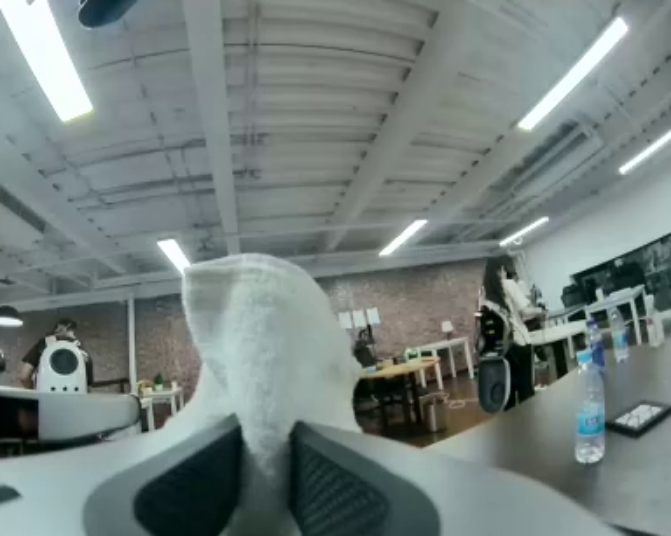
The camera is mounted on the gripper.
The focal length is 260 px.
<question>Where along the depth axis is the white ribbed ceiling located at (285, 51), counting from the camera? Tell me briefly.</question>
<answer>1.51 m or so.</answer>
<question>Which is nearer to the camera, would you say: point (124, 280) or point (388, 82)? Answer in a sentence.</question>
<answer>The nearer one is point (388, 82).</answer>
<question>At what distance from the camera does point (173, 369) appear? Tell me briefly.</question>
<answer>3.48 m, roughly.</answer>
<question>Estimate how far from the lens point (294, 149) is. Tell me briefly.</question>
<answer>2.45 m.</answer>
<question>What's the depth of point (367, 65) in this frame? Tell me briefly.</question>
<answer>Roughly 1.78 m from the viewpoint.</answer>
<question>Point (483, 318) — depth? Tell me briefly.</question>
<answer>Roughly 2.06 m.</answer>
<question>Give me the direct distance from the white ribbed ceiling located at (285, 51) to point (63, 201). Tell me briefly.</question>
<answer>About 2.62 m.</answer>
